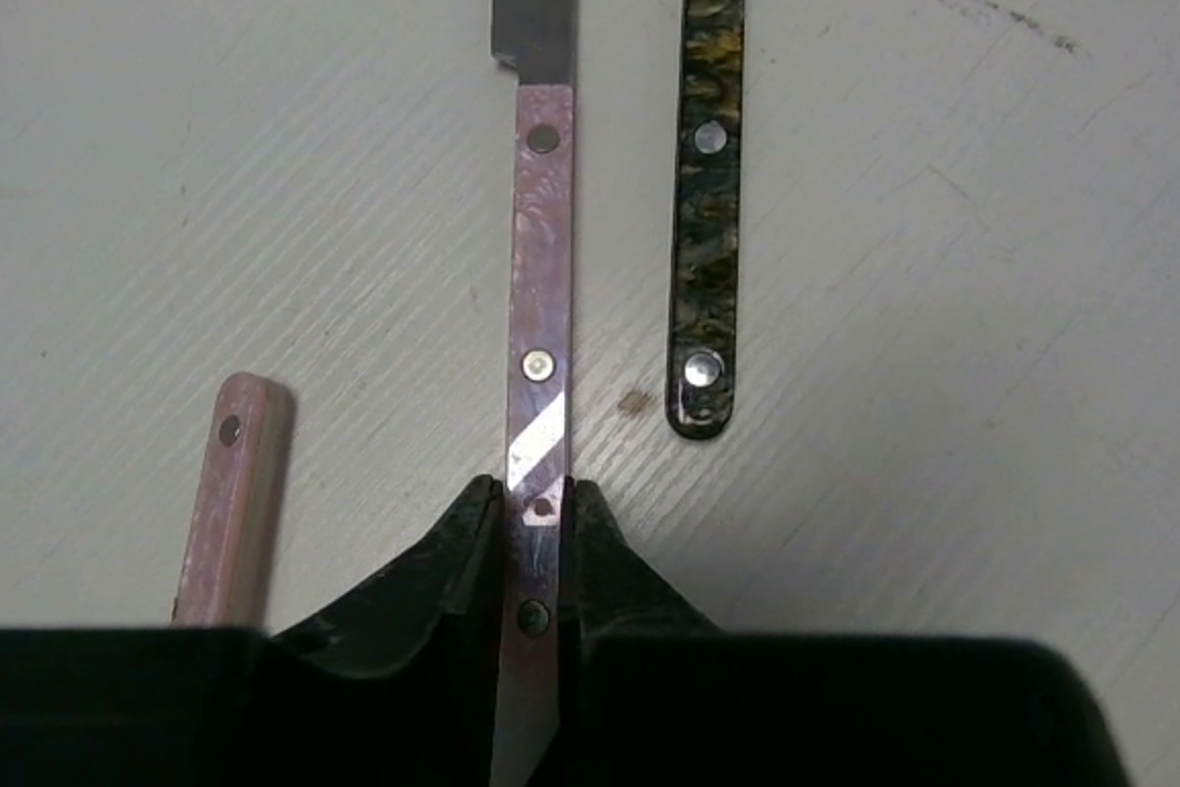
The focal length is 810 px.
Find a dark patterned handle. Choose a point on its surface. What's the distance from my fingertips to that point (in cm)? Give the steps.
Where the fingertips would meet: pixel (536, 499), depth ≈ 14.9 cm
Dark patterned handle: pixel (706, 238), depth ≈ 15.3 cm
Forward = object depth − fingertip depth = 15.3 − 14.9 = 0.4 cm
Right of the fingertips ≈ 3.2 cm
Down from the fingertips ≈ -4.9 cm
Straight-line distance = √(forward² + right² + down²) = √(0.4² + 3.2² + (-4.9)²) = 5.9 cm
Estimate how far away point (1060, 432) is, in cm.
14.4
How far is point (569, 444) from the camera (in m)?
0.15
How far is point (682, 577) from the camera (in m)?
0.15
